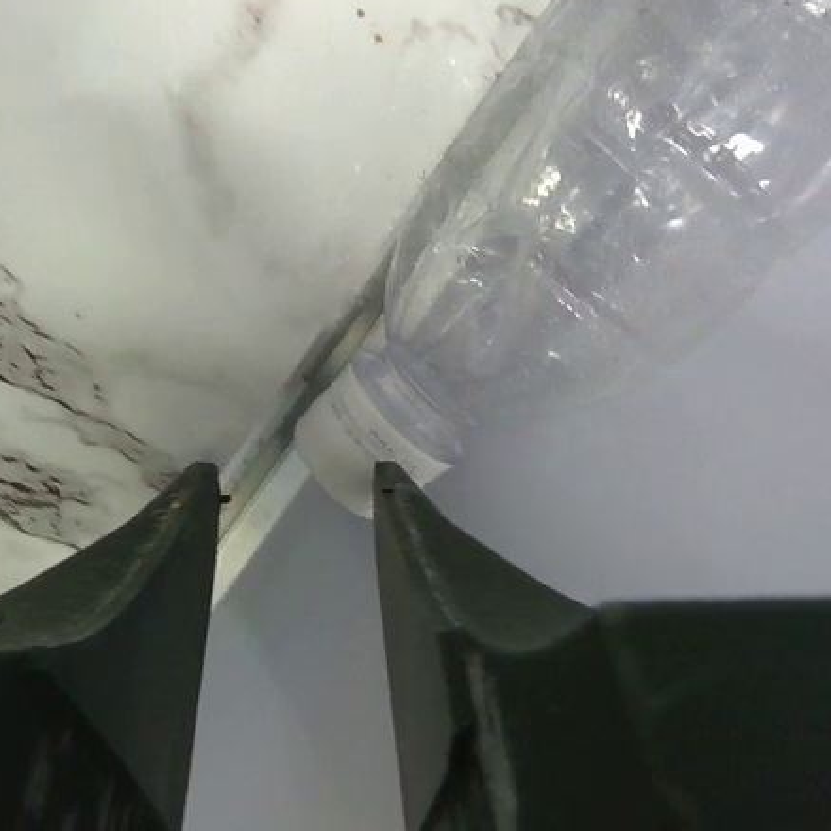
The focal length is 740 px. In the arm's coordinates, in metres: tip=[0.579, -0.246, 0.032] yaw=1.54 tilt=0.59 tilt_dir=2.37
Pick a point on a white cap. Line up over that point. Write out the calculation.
White cap: at (342, 435)
Going straight down, the gripper lands at: (269, 448)
Gap right in the image ≈ 0.011 m
Gap up in the image ≈ 0.008 m
Image right, in the arm's axes = (cos(yaw), sin(yaw)) = (cos(1.54), sin(1.54)) = (0.031, 1.000)
Image up, in the arm's axes = (-sin(yaw), cos(yaw)) = (-1.000, 0.031)
Move = gap right × image right + gap up × image up = 0.011 × (0.031, 1.000) + 0.008 × (-1.000, 0.031) = (-0.008, 0.011) m
Goal = tip + move = (0.579, -0.246) + (-0.008, 0.011) = (0.571, -0.235) m
Length of the move = √((-0.008)² + 0.011²) = 0.014 m
Lined up to begin with (within 0.02 m)? 0.014 < 0.02, so yes
